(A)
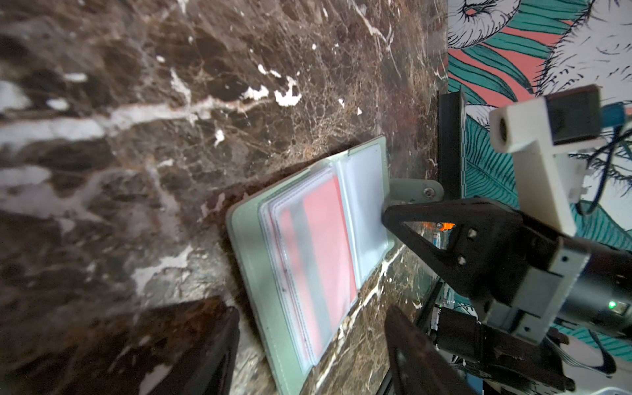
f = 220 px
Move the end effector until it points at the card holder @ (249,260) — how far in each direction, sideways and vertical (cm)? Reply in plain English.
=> About 2.4 centimetres to the left and 2.1 centimetres up.
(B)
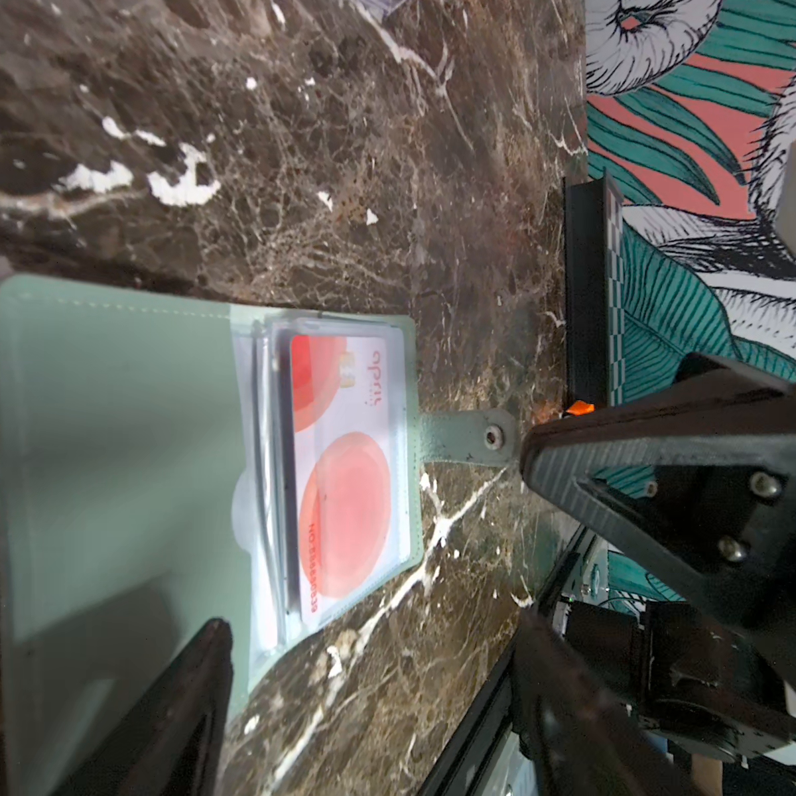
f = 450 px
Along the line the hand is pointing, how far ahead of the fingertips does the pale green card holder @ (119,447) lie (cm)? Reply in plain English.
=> Roughly 2.0 centimetres.
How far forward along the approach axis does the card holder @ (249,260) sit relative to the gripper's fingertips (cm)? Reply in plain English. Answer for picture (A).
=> 1.0 centimetres ahead.
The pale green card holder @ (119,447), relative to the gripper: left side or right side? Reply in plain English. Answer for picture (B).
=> Left.
